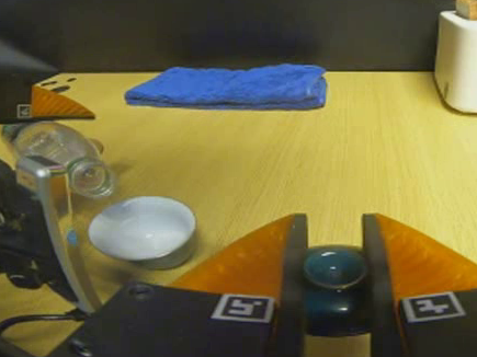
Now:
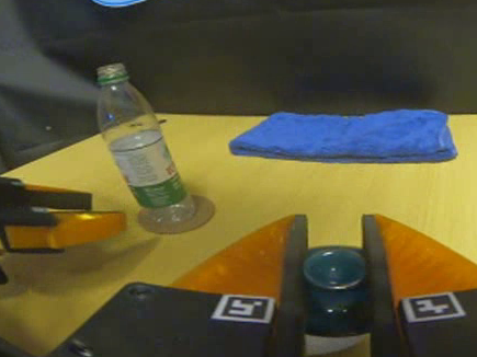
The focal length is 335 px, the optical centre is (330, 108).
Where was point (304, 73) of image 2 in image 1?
[193, 31]
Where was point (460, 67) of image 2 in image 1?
[335, 25]
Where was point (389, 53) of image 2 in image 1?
[268, 12]
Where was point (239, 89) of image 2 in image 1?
[139, 47]
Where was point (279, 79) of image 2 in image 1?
[172, 37]
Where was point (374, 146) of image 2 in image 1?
[246, 95]
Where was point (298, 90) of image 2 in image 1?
[188, 47]
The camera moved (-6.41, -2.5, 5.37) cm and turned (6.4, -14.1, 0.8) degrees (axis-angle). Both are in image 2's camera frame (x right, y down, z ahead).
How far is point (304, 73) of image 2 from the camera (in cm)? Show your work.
In image 1: (193, 31)
Lens distortion: too large to triangulate
Estimated depth ≈ 57.5 cm
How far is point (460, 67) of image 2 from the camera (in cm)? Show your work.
In image 1: (335, 25)
Lens distortion: too large to triangulate
Estimated depth ≈ 50.6 cm
